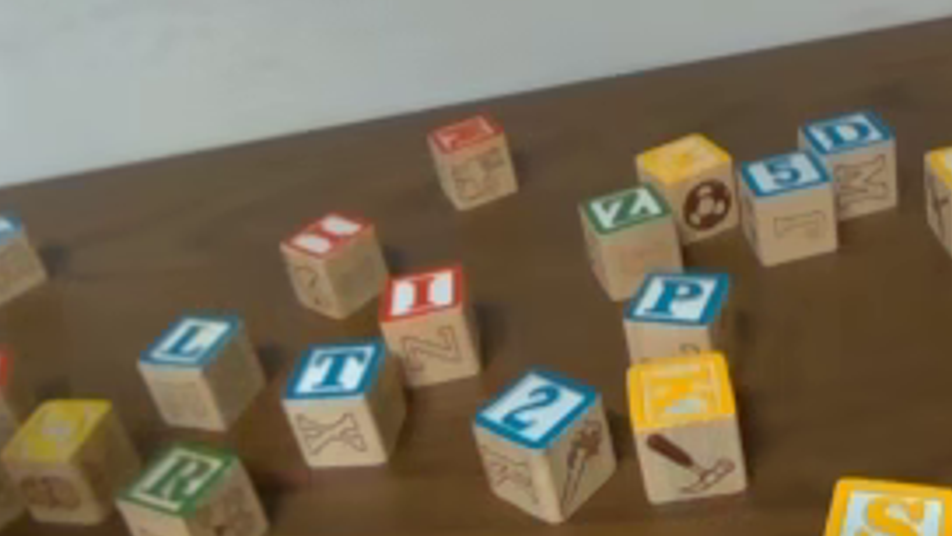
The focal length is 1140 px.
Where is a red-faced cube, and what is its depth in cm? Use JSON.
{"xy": [428, 324], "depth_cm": 40.2}
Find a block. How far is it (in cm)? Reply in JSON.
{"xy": [894, 520], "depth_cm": 27.8}
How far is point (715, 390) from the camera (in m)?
0.331
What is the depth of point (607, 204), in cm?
43.8
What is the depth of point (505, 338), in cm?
43.3
